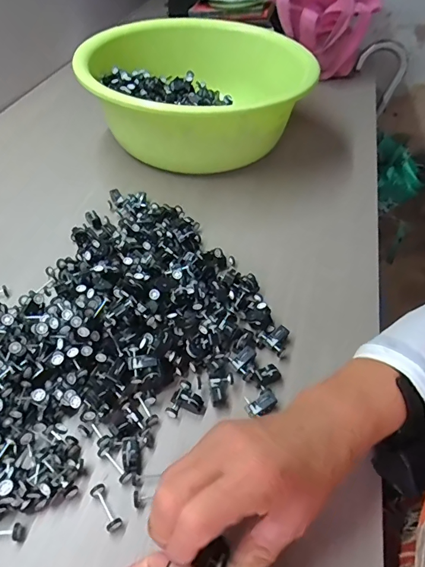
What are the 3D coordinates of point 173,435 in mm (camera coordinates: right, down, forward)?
(-32, 123, 335)

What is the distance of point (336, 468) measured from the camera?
24.8cm

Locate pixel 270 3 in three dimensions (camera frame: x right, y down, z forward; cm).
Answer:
(11.6, -55.9, 82.9)

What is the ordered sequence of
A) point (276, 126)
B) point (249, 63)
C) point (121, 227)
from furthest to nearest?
point (249, 63) > point (276, 126) > point (121, 227)

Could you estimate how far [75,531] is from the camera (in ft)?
0.935

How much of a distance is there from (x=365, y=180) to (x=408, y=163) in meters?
0.475

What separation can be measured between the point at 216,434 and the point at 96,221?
33.0 cm

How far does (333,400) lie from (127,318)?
7.30 inches

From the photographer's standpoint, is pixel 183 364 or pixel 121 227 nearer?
pixel 183 364

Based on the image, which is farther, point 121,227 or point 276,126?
point 276,126

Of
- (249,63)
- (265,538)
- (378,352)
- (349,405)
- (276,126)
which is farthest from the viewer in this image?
(249,63)

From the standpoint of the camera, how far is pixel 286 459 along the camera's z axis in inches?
8.99

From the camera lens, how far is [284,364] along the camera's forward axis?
1.257ft

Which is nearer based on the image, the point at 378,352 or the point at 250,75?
the point at 378,352

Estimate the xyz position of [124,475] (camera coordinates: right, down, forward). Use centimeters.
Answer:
(-6.5, 14.0, 30.4)

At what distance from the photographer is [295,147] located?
0.672m

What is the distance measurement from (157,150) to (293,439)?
41.3 cm

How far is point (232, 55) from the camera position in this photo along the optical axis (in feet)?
2.205

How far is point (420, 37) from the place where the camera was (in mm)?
2163

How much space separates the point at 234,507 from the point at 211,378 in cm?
14.9

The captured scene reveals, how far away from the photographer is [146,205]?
20.61 inches

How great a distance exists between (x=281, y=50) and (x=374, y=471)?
59.9 centimetres

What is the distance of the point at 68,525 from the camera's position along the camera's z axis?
11.31 inches
